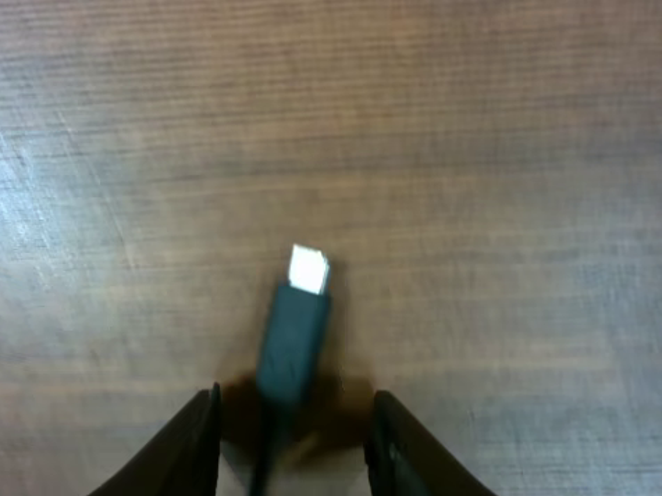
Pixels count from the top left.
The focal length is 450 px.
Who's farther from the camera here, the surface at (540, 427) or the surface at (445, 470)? surface at (540, 427)
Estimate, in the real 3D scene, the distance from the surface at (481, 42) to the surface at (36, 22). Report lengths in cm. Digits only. 9.4
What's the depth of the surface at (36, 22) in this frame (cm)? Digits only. 9.0
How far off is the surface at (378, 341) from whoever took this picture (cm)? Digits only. 9.8
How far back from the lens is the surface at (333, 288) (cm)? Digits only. 9.7
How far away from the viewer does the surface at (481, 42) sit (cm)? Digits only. 9.5
